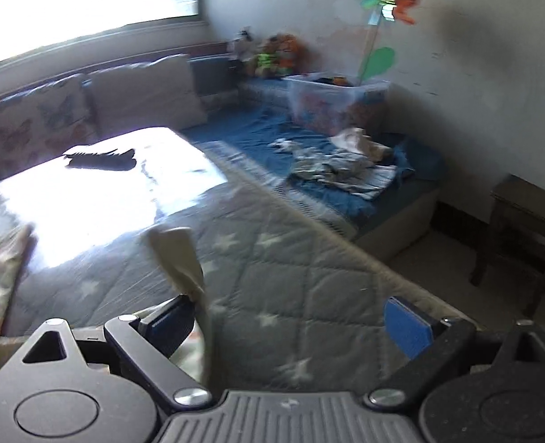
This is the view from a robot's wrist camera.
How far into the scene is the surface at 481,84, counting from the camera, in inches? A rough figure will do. approximately 39 in
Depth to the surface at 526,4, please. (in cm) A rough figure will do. approximately 70 cm
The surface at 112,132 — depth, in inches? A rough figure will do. approximately 62 in
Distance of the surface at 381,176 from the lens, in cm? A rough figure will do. approximately 102 cm
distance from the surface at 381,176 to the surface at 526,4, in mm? approximately 853 mm
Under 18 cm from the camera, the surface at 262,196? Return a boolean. false
